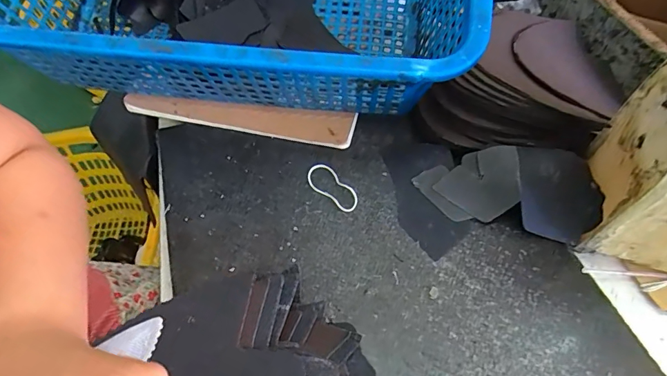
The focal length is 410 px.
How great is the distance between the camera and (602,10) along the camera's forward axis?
513mm

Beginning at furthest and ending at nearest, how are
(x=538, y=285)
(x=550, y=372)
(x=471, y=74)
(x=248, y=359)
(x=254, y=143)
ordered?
(x=254, y=143)
(x=471, y=74)
(x=538, y=285)
(x=550, y=372)
(x=248, y=359)

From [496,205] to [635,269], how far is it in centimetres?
13.5

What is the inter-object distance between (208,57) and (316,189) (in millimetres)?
152

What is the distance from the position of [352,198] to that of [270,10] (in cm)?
25.6

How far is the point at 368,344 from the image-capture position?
1.046ft

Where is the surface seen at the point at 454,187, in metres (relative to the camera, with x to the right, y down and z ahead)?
(0.115, 0.000, 0.394)

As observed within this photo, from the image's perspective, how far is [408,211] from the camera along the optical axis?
39.2cm

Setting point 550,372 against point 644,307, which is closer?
point 550,372

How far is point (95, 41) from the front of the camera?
33.4 cm

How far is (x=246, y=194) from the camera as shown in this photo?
0.400 metres

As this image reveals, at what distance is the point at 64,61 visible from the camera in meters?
0.403

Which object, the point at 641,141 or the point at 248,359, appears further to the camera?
the point at 641,141

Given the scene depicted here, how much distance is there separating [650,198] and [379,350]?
22.4 centimetres

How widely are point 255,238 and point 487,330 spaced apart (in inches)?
8.24

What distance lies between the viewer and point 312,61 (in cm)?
32.8

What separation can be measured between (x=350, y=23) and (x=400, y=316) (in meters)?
0.345

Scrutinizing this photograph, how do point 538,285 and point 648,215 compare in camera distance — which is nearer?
point 648,215

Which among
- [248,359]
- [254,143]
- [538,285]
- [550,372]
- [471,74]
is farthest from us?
[254,143]

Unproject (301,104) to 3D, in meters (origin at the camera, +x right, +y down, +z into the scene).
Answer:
(-0.034, -0.088, 0.436)

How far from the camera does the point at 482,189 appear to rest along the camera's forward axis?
15.13 inches

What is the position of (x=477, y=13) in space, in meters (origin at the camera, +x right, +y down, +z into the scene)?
(0.118, -0.143, 0.339)

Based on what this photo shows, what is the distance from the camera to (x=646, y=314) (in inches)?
13.95
